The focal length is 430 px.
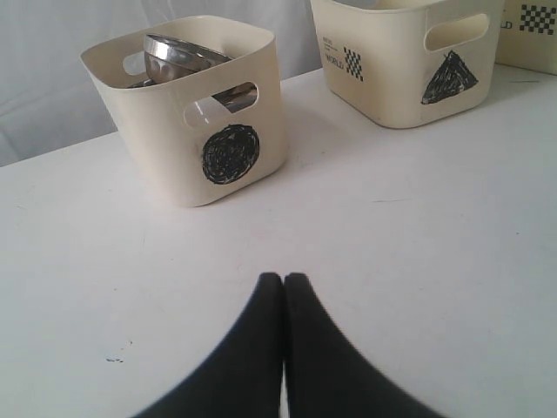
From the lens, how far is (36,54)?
0.65 meters

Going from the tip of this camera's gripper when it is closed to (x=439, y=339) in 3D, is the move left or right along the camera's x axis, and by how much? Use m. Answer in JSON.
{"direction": "right", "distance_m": 0.106}

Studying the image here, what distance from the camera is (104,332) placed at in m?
0.34

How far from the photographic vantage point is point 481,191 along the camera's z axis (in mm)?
405

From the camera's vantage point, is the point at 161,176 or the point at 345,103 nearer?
the point at 161,176

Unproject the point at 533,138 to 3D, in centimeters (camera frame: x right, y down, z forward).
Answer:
(27.5, -5.5, 46.6)

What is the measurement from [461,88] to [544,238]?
0.23 meters

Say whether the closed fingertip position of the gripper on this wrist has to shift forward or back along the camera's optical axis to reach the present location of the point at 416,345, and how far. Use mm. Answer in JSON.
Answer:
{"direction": "forward", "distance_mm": 165}

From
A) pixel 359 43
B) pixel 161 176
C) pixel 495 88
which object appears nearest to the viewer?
pixel 161 176

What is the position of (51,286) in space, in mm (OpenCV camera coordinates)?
(-208, 89, 398)

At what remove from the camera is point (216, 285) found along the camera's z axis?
36.2 cm

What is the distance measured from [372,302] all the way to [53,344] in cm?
25.0

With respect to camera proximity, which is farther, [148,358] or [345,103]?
[345,103]

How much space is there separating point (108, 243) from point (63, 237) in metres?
0.06

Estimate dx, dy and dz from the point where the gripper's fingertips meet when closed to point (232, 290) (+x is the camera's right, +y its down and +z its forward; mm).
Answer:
(-39, 51, 234)

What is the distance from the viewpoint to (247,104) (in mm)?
441

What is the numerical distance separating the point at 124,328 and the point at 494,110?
1.569 feet

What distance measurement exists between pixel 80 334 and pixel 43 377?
3.8cm

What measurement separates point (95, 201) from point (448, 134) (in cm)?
42.4

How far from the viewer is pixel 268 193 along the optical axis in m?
0.46

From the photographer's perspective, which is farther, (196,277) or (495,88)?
(495,88)

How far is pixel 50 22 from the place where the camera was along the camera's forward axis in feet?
2.08

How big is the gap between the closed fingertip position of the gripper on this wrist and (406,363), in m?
0.19

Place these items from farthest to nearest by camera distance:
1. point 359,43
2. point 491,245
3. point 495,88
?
point 495,88
point 359,43
point 491,245

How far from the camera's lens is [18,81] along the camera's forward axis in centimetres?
66.1

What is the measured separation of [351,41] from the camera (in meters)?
0.52

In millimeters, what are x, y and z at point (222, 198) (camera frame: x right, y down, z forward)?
(-61, 9, 472)
